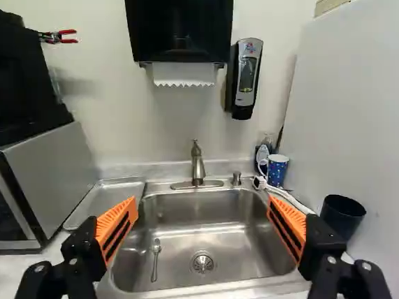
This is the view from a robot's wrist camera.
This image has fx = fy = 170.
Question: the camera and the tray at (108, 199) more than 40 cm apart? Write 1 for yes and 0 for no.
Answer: 1

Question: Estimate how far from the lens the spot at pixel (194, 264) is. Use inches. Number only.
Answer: 25.3

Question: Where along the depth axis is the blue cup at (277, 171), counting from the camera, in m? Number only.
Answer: 0.742

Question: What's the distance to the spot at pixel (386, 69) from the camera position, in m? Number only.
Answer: 0.372

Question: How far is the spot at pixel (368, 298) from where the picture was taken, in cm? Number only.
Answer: 7.6

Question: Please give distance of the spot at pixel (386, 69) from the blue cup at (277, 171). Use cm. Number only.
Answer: 47.1

